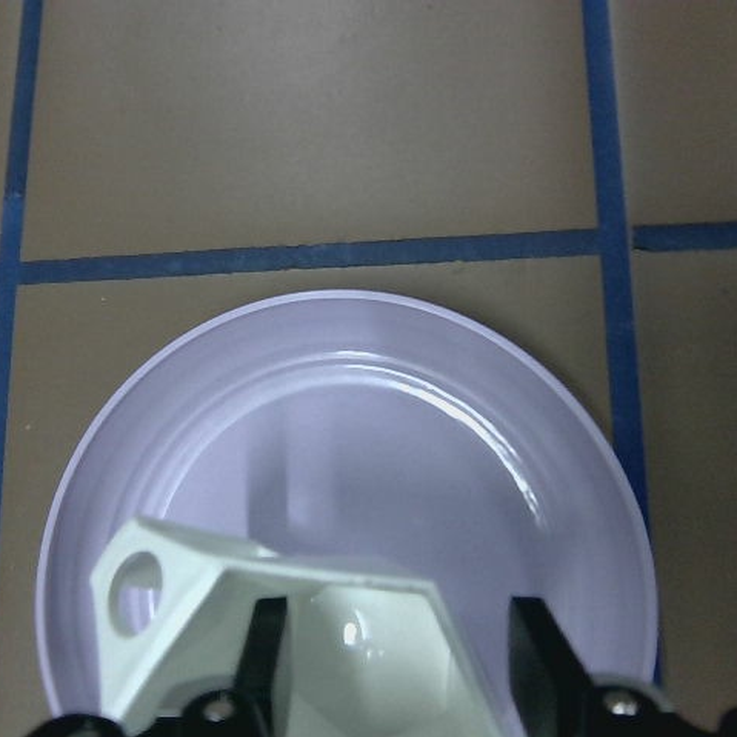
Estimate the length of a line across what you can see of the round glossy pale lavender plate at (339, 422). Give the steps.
Real size ~ 19.1 cm
Edge pixels: (54, 498), (636, 508)
Apparent size = sqrt((636 - 54)**2 + (508 - 498)**2) = 582 px
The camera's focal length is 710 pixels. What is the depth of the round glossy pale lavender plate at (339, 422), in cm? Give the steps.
Depth = focal length * real size / apparent size = 710 * 19.1 / 582 = 23.3 cm
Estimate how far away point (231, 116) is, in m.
0.285
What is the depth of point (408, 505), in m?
0.246
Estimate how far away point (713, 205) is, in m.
0.251
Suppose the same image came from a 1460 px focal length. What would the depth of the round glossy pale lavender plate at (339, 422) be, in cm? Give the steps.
Depth = focal length * real size / apparent size = 1460 * 19.1 / 582 = 47.9 cm
